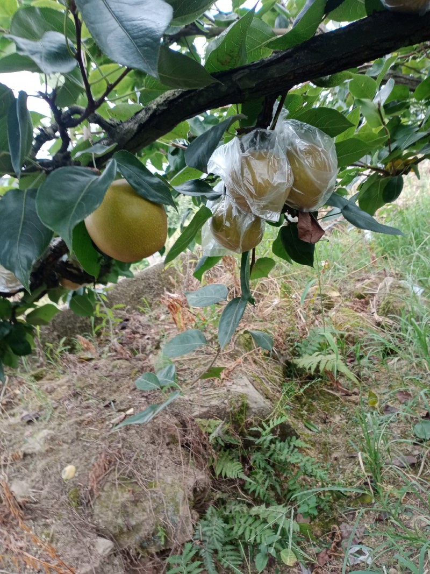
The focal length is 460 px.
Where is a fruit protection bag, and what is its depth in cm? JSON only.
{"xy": [309, 164], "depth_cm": 59.1}
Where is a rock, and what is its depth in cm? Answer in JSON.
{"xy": [147, 511], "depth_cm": 136.5}
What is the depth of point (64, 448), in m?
1.592
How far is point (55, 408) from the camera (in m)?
1.810
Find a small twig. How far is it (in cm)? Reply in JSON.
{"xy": [278, 111], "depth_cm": 59.3}
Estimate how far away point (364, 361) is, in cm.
184.9
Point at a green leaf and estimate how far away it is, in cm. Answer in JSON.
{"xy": [71, 197], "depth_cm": 44.6}
